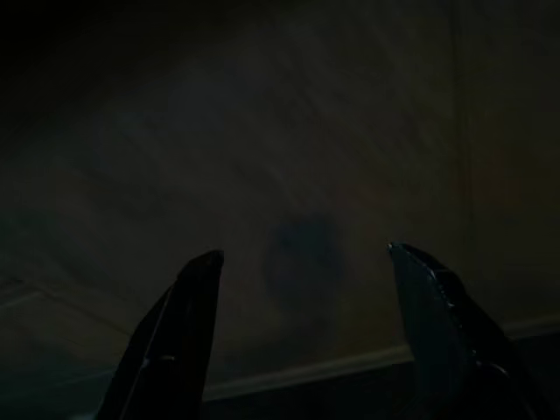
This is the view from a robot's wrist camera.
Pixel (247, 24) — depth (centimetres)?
22.2cm
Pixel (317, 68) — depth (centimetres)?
24.6cm
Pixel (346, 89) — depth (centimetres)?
25.9cm
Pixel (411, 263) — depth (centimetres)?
9.9cm
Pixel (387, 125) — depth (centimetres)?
28.2cm
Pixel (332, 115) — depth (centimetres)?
27.3cm
